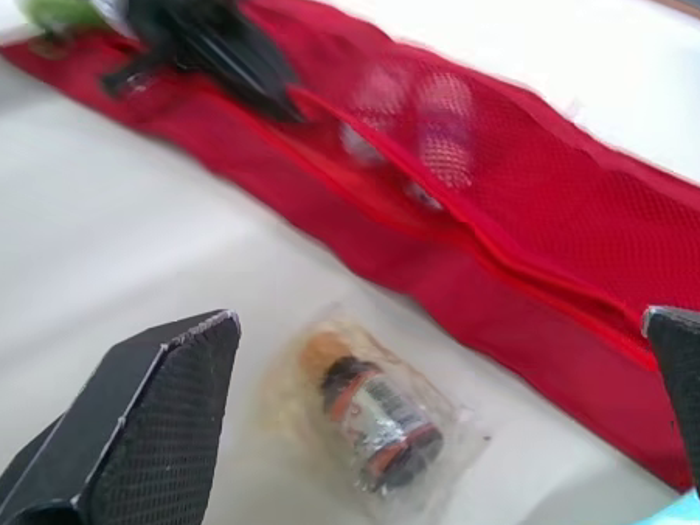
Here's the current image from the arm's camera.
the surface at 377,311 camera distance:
27.0 cm
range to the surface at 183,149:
33.8 cm
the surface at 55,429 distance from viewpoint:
6.4 cm
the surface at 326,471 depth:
21.8 cm
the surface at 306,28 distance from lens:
40.9 cm
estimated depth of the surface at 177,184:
32.0 cm
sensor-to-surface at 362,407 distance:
21.9 cm
